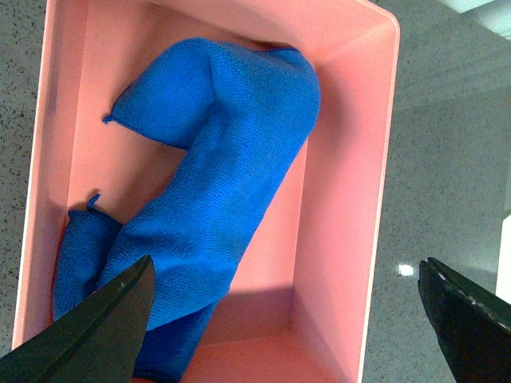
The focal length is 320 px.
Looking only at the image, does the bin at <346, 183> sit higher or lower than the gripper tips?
higher

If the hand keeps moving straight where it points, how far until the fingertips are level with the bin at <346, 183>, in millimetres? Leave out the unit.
189

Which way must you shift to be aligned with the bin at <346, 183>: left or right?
right

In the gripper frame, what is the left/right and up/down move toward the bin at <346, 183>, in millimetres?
right 77, down 71

